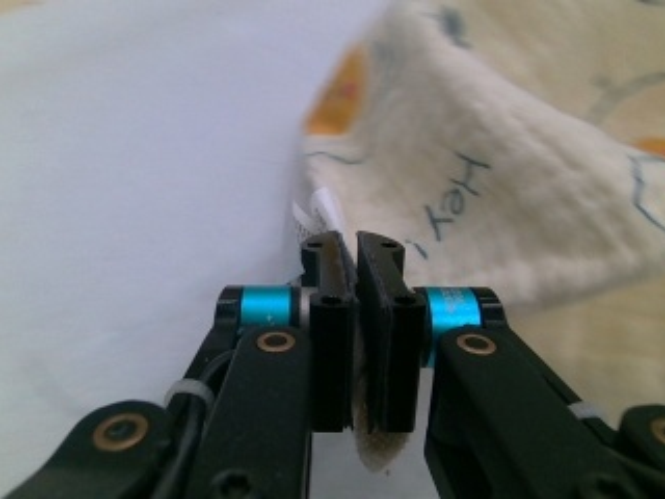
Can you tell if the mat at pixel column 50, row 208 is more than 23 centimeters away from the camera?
Nope
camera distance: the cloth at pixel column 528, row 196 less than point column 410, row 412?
Nope
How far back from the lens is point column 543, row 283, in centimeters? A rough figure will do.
12 centimeters
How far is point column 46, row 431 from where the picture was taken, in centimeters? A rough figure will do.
11 centimeters
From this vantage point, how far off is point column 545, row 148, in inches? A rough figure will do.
5 inches
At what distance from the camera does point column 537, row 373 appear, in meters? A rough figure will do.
0.07 meters
